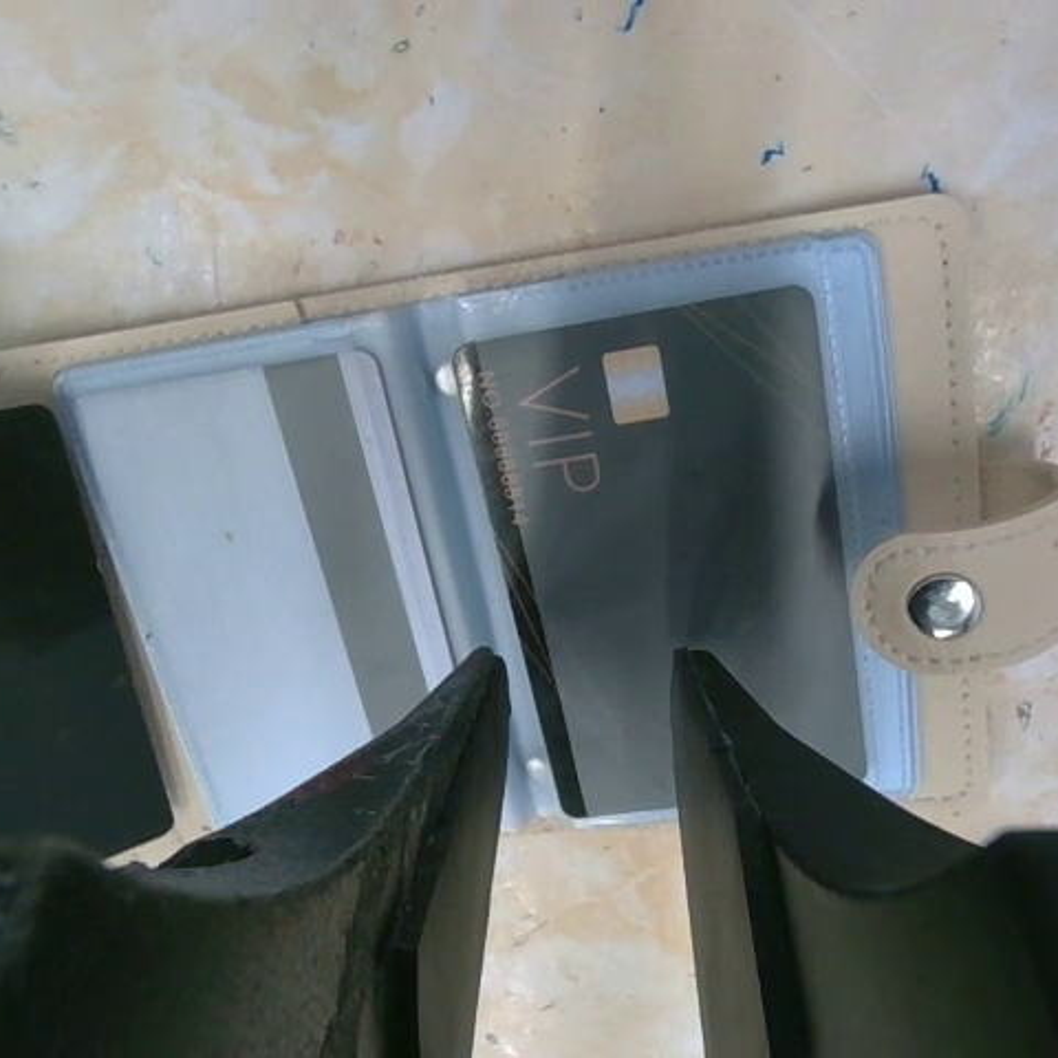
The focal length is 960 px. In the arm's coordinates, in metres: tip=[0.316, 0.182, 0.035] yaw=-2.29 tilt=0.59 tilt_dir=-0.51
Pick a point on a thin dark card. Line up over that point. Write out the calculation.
Thin dark card: at (646, 417)
Going straight down, the gripper lands at: (601, 642)
Offset right in the picture: about 0.007 m
Offset up in the picture: about 0.038 m
Picture right, in the arm's axes = (cos(yaw), sin(yaw)) = (cos(-2.29), sin(-2.29)) = (-0.659, -0.752)
Picture up, in the arm's axes = (-sin(yaw), cos(yaw)) = (0.752, -0.659)
Move = offset right * picture right + offset up * picture up = 0.007 * (-0.659, -0.752) + 0.038 * (0.752, -0.659) = (0.024, -0.030) m
Target = tip + move = (0.316, 0.182) + (0.024, -0.030) = (0.340, 0.152) m
Distance to move = sqrt(0.024^2 + (-0.030)^2) = 0.038 m
Lined up already (within 0.02 m)? 0.038 >= 0.02, so no
